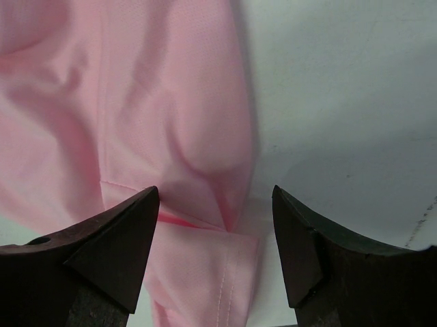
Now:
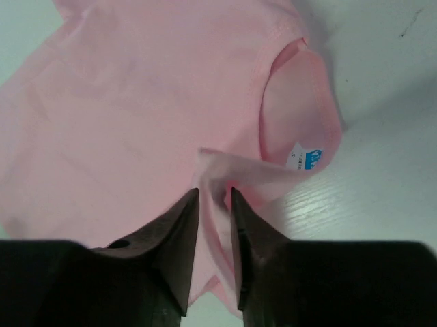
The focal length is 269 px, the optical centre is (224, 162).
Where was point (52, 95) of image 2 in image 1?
out of view
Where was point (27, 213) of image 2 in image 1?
out of view
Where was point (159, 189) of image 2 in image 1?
out of view
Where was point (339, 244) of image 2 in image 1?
on the gripper
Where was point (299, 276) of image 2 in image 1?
on the gripper
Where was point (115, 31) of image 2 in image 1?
out of view
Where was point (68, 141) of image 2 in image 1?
out of view
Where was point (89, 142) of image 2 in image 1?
out of view
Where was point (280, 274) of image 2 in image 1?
on the gripper
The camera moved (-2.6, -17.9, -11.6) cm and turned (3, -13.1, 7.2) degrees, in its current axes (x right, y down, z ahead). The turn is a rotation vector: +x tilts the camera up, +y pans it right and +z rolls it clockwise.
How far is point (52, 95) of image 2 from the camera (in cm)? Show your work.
In image 1: out of view, so can't triangulate
Depth: about 32.4 cm
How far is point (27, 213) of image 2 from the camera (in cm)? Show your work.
In image 1: out of view, so can't triangulate
Depth: about 42.7 cm
